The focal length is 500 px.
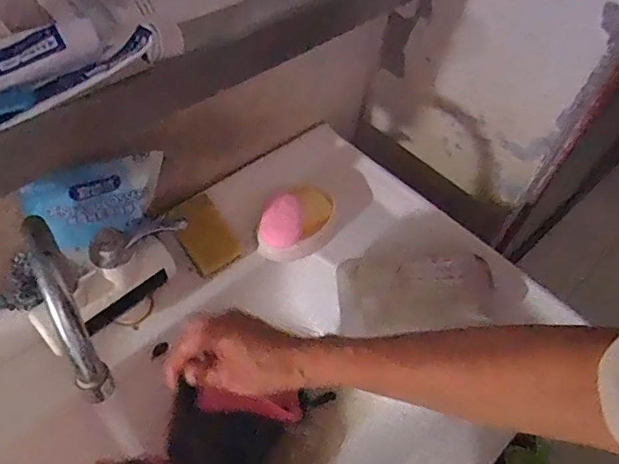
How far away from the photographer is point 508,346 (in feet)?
1.28

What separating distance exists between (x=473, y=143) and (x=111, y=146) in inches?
18.67

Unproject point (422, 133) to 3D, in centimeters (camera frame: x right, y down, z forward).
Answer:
(16.8, -14.8, 75.9)

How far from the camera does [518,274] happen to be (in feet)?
2.12

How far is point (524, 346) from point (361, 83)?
457 millimetres

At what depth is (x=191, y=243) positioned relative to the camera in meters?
0.62

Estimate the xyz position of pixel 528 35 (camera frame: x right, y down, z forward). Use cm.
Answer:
(24.2, -21.9, 57.0)

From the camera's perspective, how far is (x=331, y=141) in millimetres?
792

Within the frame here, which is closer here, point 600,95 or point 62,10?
point 62,10

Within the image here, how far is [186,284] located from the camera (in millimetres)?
620

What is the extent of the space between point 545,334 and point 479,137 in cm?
36.9

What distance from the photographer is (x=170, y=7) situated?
0.42 meters

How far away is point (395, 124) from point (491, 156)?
0.17m

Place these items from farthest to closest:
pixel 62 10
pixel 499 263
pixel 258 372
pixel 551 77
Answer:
pixel 499 263 → pixel 551 77 → pixel 258 372 → pixel 62 10

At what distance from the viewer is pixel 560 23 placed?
1.782 ft

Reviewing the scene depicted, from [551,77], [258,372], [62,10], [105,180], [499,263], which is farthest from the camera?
[499,263]

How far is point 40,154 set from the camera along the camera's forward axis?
44.6cm

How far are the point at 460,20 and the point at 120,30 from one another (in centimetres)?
41.3

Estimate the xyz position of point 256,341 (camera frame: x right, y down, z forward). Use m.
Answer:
(-0.046, 0.092, 0.425)

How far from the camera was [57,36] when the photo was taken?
0.33m

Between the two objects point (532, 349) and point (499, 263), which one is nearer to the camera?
point (532, 349)

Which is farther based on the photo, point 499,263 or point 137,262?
point 499,263

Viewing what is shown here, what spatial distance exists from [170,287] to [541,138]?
1.608 feet
